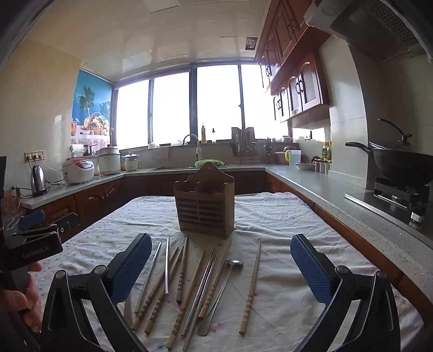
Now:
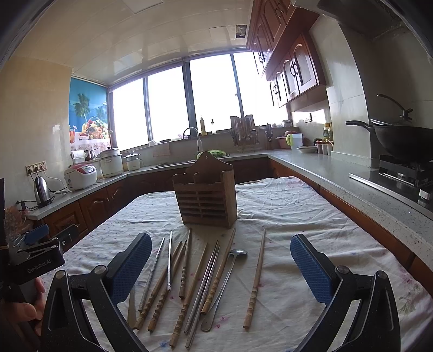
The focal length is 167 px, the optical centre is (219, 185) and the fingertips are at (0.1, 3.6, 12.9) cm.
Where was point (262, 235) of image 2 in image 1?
[258, 247]
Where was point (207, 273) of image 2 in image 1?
[204, 280]
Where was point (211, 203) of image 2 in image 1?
[210, 212]
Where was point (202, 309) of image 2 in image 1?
[199, 314]
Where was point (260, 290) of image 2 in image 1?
[255, 299]
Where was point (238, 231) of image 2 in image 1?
[234, 242]
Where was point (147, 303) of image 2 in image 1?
[144, 305]
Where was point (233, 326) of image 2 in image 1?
[229, 332]
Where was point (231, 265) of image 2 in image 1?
[227, 274]
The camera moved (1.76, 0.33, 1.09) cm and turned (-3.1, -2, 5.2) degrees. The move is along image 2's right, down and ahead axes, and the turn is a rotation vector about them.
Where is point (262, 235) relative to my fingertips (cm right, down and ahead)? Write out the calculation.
In image 1: (258, 247)
Lens distortion: small
Without the rotation = (258, 247) rotated by (3.1, 2, -5.2) degrees = (268, 233)
Parallax in x = 268 - 262 = 6 px, too small to triangulate
Estimated depth ≈ 34.4 cm
Right of the camera ≈ 9.3 cm
Down from the camera ≈ 10.8 cm
Offset = (right, down, depth) - fingertips = (9.3, 10.8, 34.4) - (0.1, 3.6, 12.9) = (9.2, 7.2, 21.5) cm
Between the fingers? no
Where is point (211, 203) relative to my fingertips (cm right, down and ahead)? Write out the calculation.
In image 1: (210, 212)
Lens distortion: small
Without the rotation = (210, 212) rotated by (3.1, 2, -5.2) degrees = (218, 203)
Parallax in x = 218 - 211 = 7 px, too small to triangulate
Estimated depth ≈ 39.3 cm
Right of the camera = (x - centre x) * depth / focal length = (211 - 219) * 39.3 / 167 = -1.9 cm
Down from the camera = (y - centre y) * depth / focal length = (203 - 185) * 39.3 / 167 = 4.2 cm
Offset = (right, down, depth) - fingertips = (-1.9, 4.2, 39.3) - (0.1, 3.6, 12.9) = (-2.0, 0.6, 26.4) cm
Between the fingers? no
